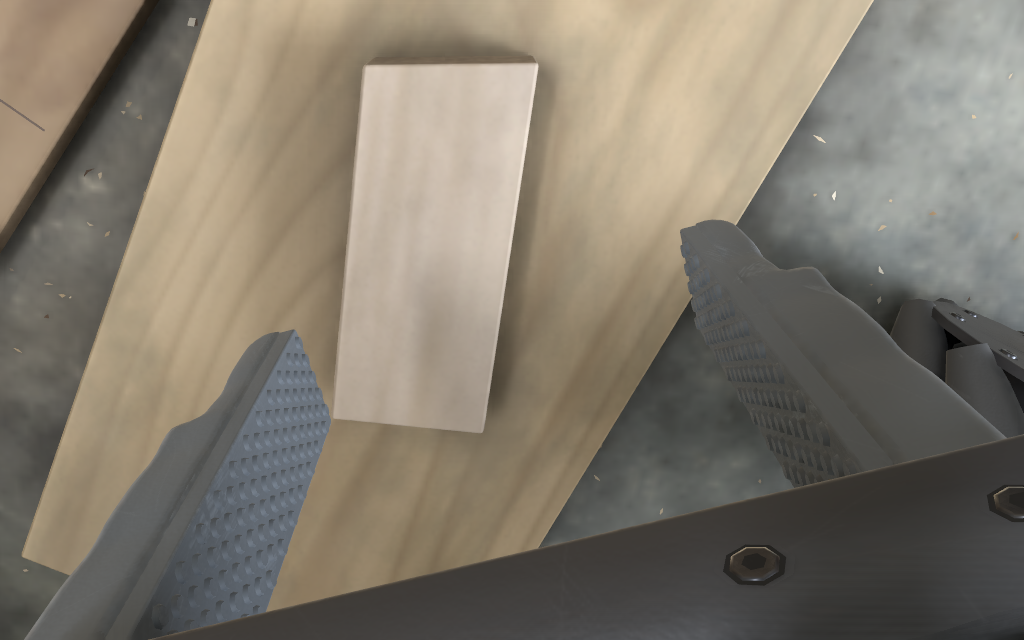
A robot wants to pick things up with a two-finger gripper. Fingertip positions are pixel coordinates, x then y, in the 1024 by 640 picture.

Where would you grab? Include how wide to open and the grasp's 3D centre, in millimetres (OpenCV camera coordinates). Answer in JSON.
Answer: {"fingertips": [[317, 223], [542, 253]], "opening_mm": 72, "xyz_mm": [-26, -26, 270]}

